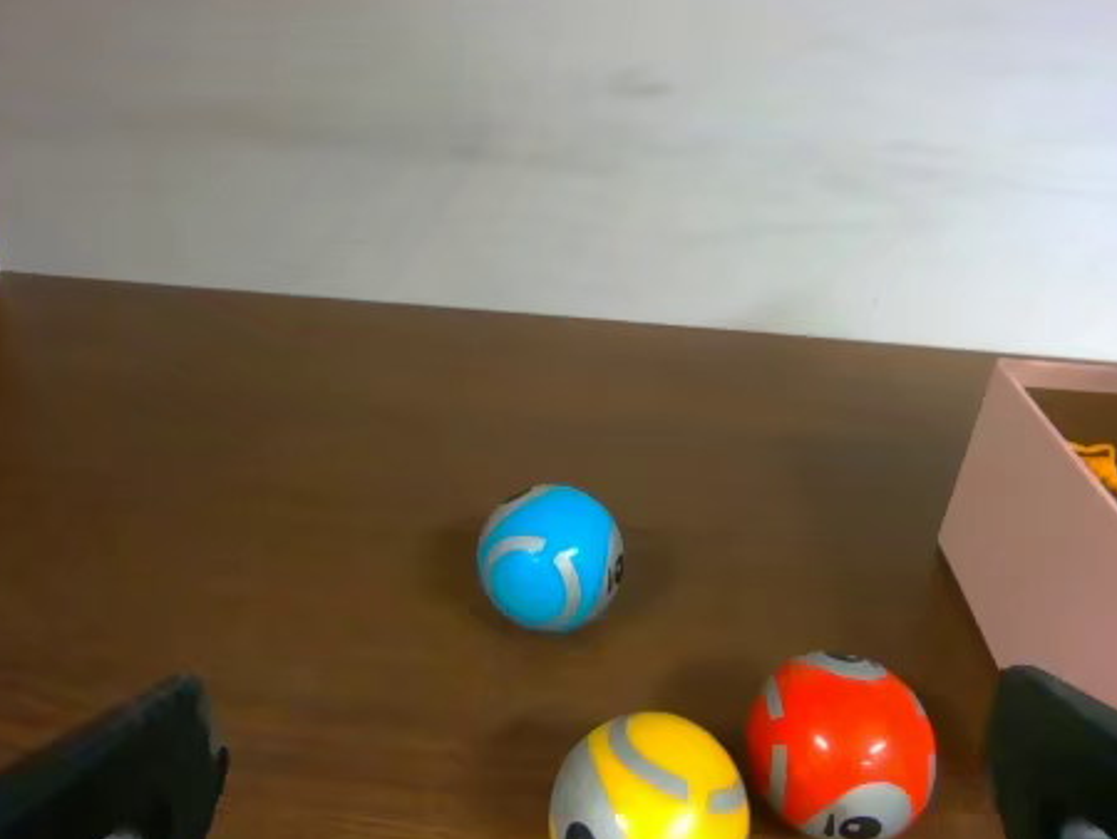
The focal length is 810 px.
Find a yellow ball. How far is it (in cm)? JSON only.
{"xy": [649, 815], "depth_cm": 21.8}
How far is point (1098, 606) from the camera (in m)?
0.272
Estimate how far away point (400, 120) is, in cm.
58.5
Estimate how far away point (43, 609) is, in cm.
34.3
